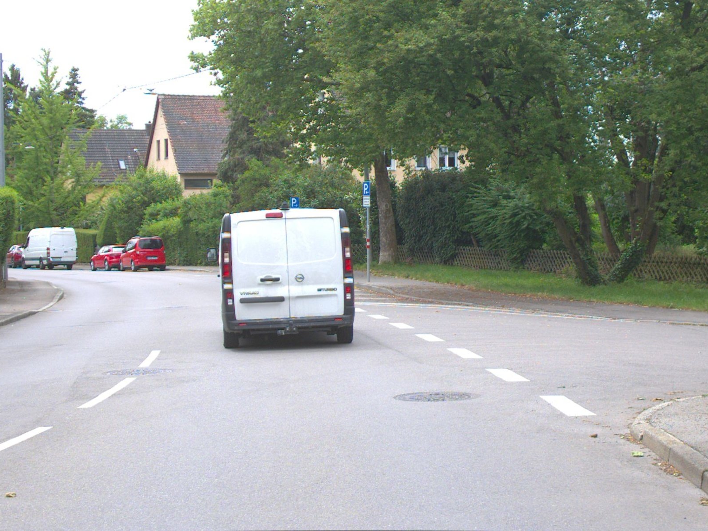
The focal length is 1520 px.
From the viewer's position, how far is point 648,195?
4418 centimetres

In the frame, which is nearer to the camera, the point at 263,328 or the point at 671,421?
the point at 671,421

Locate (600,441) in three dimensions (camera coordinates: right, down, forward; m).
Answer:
(1.87, 1.33, 11.51)

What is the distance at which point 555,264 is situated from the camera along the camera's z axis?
157 ft

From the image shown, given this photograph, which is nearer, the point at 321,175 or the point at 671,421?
the point at 671,421

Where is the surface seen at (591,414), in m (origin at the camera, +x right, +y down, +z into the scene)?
(2.08, 1.29, 13.27)

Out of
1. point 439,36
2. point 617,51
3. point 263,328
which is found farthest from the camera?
point 617,51

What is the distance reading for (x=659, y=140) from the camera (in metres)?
43.7

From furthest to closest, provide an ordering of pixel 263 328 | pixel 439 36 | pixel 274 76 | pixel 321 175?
pixel 321 175, pixel 274 76, pixel 439 36, pixel 263 328

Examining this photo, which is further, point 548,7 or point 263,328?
point 548,7

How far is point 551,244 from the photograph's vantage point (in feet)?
159

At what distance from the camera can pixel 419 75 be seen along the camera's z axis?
118ft

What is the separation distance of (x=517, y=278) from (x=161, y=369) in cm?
2472

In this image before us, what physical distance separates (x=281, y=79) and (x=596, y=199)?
50.1ft

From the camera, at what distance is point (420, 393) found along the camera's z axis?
15095 mm

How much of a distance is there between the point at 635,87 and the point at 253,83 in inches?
562

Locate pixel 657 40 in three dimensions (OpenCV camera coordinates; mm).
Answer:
(7704, -5673, 38538)

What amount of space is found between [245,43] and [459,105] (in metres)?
19.0

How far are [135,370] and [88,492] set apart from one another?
29.5 ft

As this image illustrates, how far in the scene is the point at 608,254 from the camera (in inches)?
1770

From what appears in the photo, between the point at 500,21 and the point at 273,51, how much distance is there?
18071mm

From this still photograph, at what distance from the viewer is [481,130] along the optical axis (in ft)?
116

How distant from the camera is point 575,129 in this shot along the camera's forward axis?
116 feet
